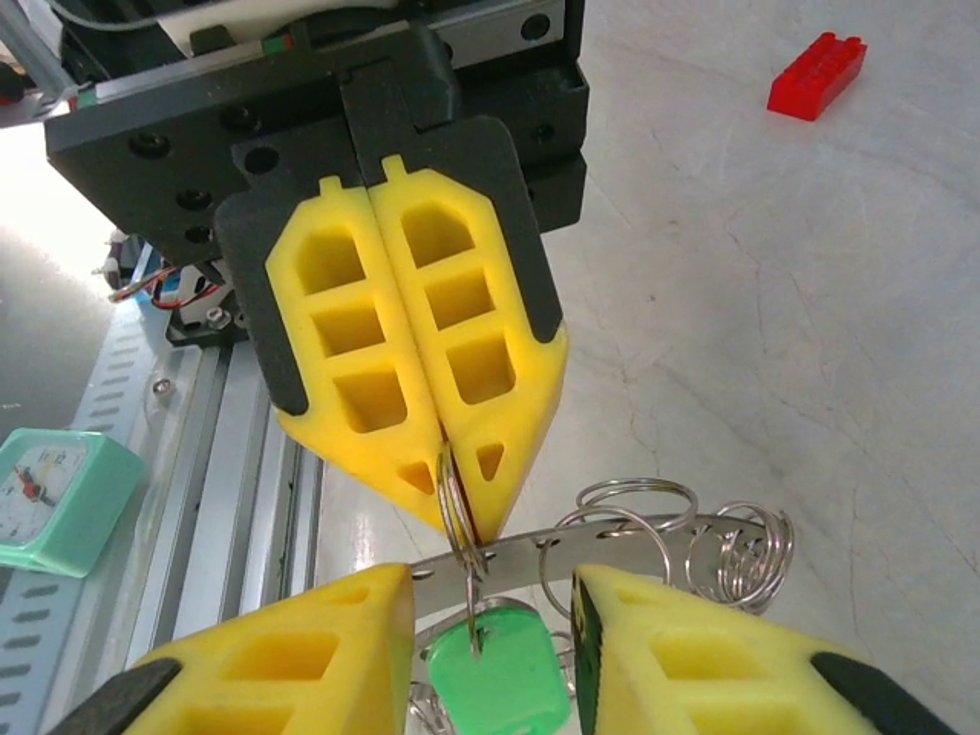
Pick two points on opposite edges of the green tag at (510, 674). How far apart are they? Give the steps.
True size ~ 2.1 cm
Endpoints: (440, 696), (556, 660)
Apparent size = sqrt((556 - 440)**2 + (696 - 660)**2) = 121 px
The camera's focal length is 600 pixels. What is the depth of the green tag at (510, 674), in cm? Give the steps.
Distance from the camera = focal length * true size / apparent size = 600 * 2.1 / 121 = 10.4 cm
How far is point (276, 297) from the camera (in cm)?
9.9
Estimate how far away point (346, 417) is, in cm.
9.9
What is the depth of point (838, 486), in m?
0.243
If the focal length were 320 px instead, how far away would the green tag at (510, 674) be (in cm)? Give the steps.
Distance from the camera = focal length * true size / apparent size = 320 * 2.1 / 121 = 5.6 cm
